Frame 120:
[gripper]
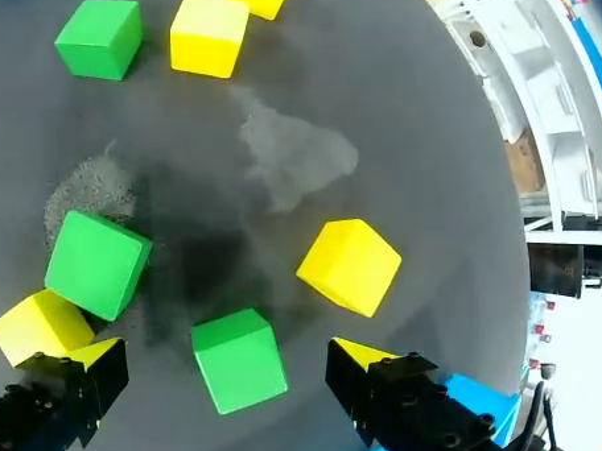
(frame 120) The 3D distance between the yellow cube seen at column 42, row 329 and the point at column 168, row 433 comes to 0.083 metres.
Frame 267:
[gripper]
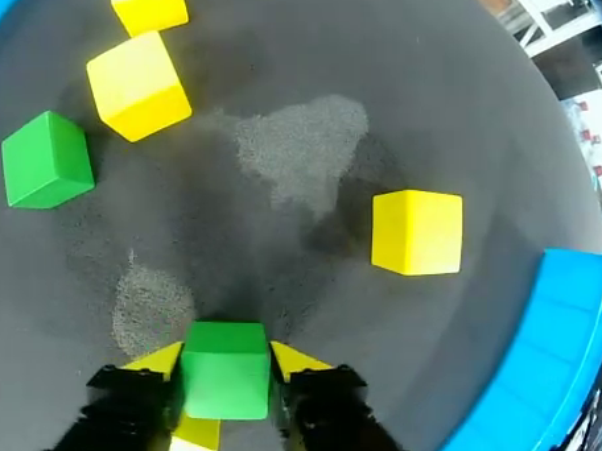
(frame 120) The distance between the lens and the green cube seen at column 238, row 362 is 0.084 metres.
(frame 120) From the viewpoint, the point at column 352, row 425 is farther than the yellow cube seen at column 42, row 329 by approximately 0.076 metres.
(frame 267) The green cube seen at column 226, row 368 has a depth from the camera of 0.078 metres.
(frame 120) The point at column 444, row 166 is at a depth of 0.166 metres.
